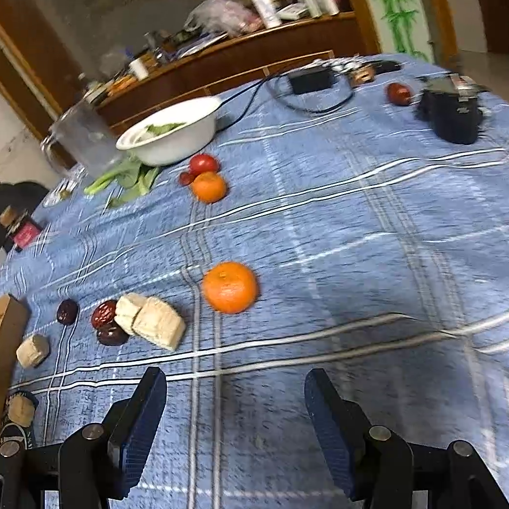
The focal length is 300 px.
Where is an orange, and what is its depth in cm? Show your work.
Position in the image: (228, 285)
Endpoints: (211, 268), (249, 306)
Size in pixels = sqrt((249 - 211)^2 + (306 - 268)^2) = 54 px
Real size ≈ 3.4 cm
Distance from the camera = focal length * real size / size in pixels = 300 * 3.4 / 54 = 18.9 cm
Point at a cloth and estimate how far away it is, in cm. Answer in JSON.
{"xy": [453, 283], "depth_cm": 13.8}
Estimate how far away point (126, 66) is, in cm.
91.6
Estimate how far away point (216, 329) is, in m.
0.195
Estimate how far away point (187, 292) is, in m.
0.225
